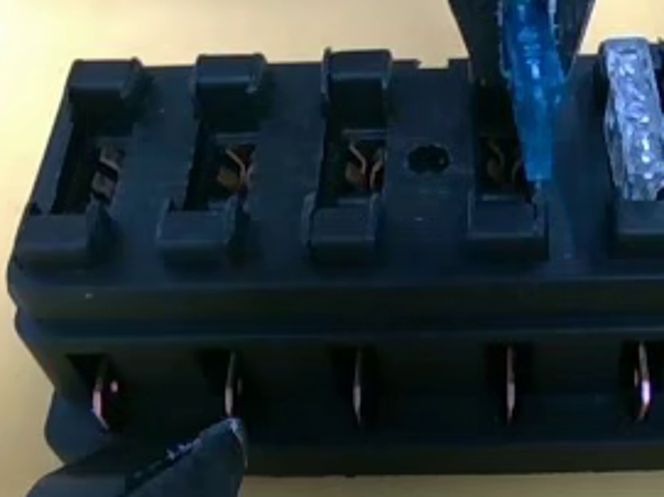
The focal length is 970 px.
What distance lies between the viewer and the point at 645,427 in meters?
0.106

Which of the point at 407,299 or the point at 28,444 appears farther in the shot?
the point at 28,444

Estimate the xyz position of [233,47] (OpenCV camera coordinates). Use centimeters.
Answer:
(-1.6, -3.3, 17.1)

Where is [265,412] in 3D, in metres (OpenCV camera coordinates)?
(-0.008, 0.020, 0.116)

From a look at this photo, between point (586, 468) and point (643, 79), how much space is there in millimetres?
45

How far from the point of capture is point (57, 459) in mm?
126

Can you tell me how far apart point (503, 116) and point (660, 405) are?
38 mm

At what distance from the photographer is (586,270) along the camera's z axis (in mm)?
98

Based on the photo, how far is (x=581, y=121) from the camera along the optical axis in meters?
0.111

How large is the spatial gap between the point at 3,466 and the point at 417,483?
5.3 centimetres

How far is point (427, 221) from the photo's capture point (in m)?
0.105

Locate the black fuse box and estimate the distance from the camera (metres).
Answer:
(432, 280), 0.100 metres

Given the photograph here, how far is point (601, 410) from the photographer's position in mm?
108

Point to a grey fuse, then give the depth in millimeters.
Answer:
(638,116), 101 millimeters

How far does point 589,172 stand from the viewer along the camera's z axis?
0.347 ft

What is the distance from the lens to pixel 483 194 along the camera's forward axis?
4.16 inches
